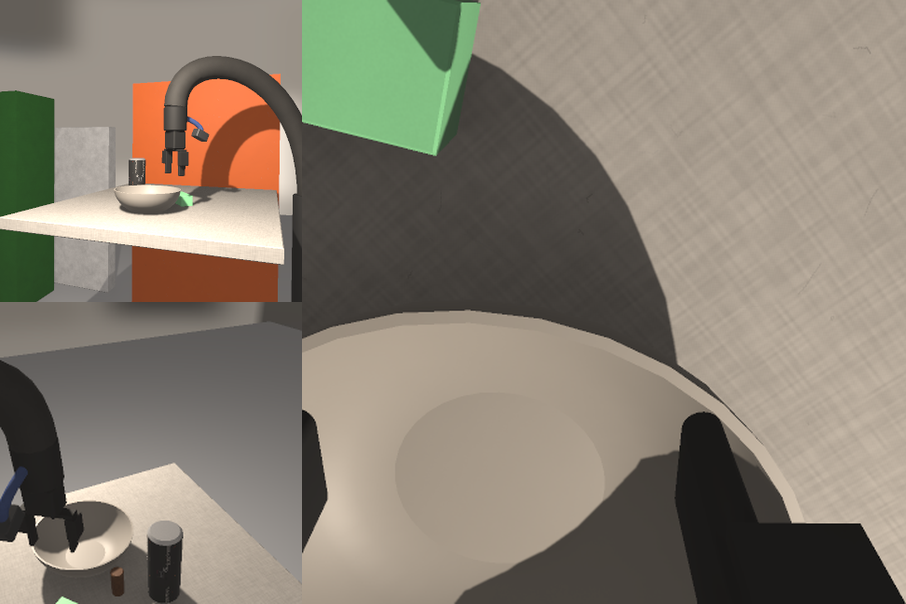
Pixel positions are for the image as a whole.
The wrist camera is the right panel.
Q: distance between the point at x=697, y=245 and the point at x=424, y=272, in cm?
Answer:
8.2 centimeters
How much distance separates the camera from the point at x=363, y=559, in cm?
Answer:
23.3 centimeters
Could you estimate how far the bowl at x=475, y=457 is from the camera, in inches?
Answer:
8.9 inches
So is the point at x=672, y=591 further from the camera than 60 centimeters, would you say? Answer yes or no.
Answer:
no
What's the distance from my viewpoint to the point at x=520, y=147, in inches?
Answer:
7.4 inches
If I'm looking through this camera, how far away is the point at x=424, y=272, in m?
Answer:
0.203 meters
